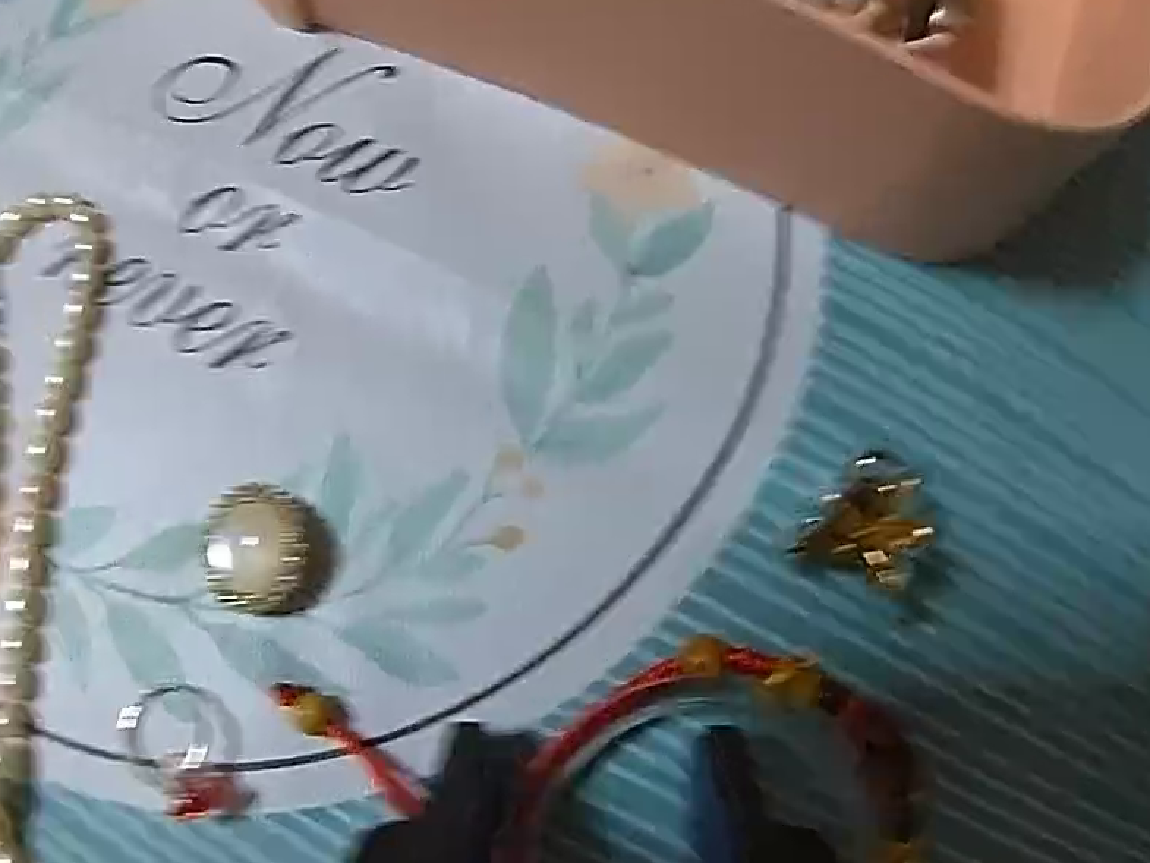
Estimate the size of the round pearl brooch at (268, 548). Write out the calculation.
Actual span ≈ 2.1 cm
Endpoints: (268, 485), (268, 617)
Span in pixels = 617 − 485 = 132 px
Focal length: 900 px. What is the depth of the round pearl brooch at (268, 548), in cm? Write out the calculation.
Depth = focal length × actual span / span in pixels = 900 × 2.1 / 132 = 14.3 cm
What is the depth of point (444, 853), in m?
0.09
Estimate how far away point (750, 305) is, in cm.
14.8
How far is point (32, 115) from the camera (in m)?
0.14
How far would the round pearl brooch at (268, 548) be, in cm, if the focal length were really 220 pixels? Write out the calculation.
Depth = focal length × actual span / span in pixels = 220 × 2.1 / 132 = 3.5 cm
